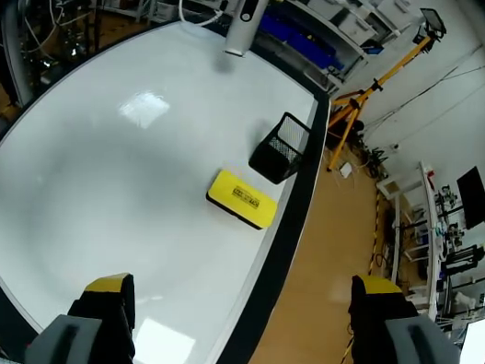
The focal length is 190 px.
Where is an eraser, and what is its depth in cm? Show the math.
Pixel: (240, 198)
Endpoints: (212, 181), (273, 218)
Apparent size = √((273 - 212)² + (218 - 181)²) = 71 px
Real size ≈ 11.1 cm
Depth = focal length × real size / apparent size = 190 × 11.1 / 71 = 29.7 cm
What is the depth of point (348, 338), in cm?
117.8
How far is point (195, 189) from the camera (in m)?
0.298
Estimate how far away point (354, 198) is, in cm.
176.6
